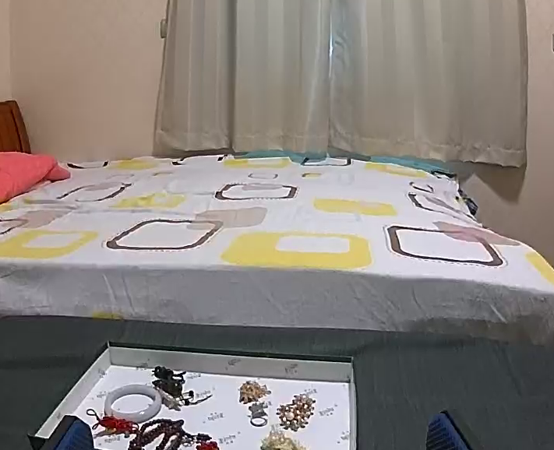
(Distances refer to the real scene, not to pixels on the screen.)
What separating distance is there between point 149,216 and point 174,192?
0.28 m

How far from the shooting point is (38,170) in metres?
1.69

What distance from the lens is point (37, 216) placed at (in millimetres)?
1200

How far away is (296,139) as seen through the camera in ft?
6.77

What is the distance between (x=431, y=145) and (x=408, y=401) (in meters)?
1.63

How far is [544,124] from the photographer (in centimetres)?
195.0

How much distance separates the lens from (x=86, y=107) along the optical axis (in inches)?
88.21

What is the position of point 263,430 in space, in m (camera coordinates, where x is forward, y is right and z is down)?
(0.476, -0.013, 0.218)

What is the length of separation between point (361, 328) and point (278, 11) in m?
1.64

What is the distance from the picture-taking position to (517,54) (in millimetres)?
1846

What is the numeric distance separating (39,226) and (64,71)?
1452 mm

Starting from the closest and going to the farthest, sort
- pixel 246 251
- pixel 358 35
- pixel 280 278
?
pixel 280 278 < pixel 246 251 < pixel 358 35

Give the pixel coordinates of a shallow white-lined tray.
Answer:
(344, 396)

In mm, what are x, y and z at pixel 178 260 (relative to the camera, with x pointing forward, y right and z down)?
(818, -172, 60)

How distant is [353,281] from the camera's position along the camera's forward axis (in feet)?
2.41

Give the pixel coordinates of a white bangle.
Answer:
[134, 398]

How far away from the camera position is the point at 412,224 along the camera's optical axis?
41.92 inches

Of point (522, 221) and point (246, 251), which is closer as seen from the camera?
point (246, 251)

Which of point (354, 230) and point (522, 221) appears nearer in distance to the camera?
point (354, 230)
